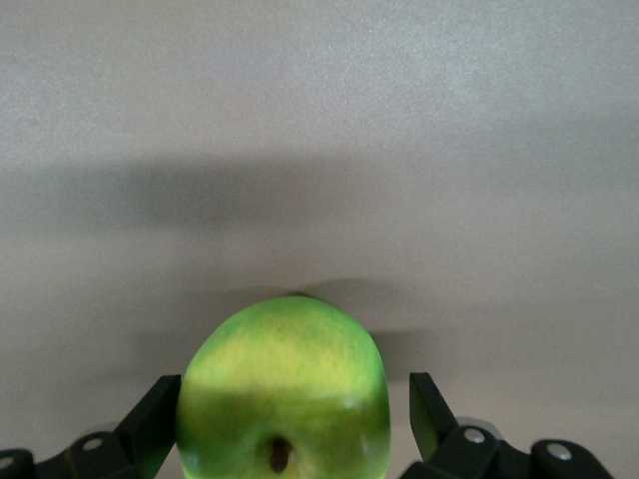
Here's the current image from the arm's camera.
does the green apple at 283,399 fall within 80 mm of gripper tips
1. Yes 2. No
1. Yes

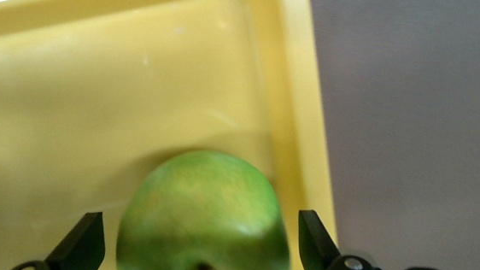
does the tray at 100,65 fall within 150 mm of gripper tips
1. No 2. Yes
2. Yes

